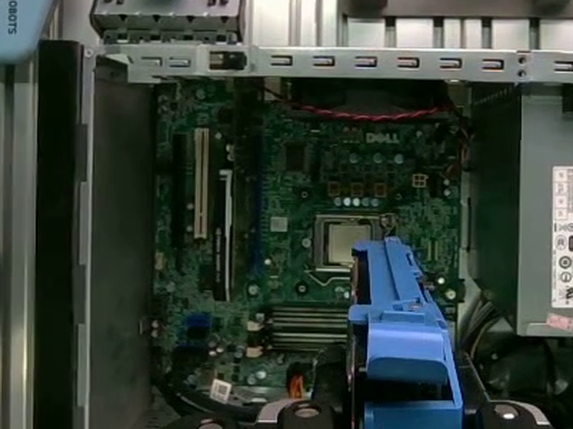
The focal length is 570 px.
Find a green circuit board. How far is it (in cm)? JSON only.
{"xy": [306, 186], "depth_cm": 44.9}
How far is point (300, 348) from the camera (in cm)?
44.5
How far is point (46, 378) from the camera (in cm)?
29.4
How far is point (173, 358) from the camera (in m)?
0.44
